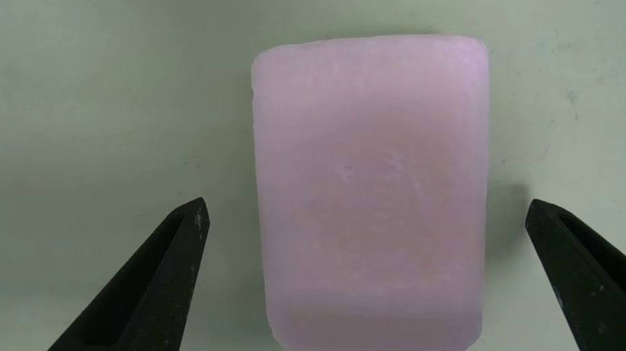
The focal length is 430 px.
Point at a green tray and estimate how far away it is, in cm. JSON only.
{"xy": [43, 116], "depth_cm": 14.0}
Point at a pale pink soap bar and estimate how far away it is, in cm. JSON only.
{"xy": [370, 196], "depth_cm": 10.9}
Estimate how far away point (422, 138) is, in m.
0.106
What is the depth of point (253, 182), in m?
0.139
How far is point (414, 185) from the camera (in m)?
0.108
